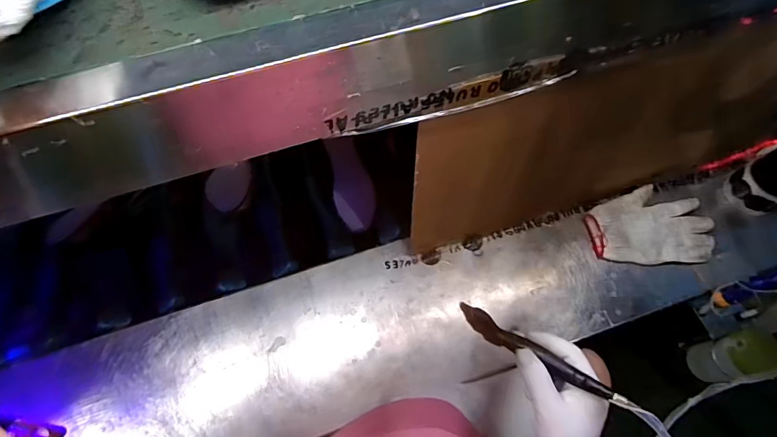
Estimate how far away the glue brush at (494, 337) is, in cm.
39.2
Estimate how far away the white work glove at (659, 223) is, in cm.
67.5
